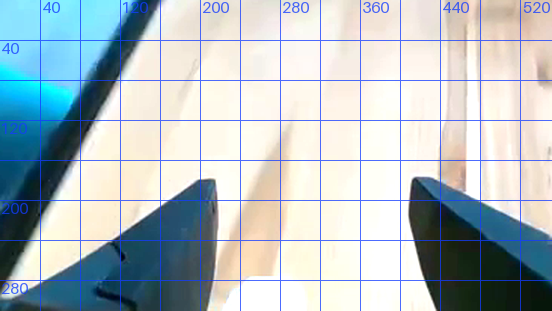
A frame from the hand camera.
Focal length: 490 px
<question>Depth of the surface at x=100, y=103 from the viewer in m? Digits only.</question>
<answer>0.315</answer>
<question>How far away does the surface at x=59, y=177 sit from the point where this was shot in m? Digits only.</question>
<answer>0.287</answer>
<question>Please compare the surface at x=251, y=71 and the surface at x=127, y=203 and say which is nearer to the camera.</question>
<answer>surface at x=127, y=203</answer>
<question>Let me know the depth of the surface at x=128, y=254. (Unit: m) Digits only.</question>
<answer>0.071</answer>
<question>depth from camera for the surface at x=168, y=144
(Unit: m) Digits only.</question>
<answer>0.297</answer>
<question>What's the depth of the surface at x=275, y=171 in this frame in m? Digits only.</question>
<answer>0.283</answer>
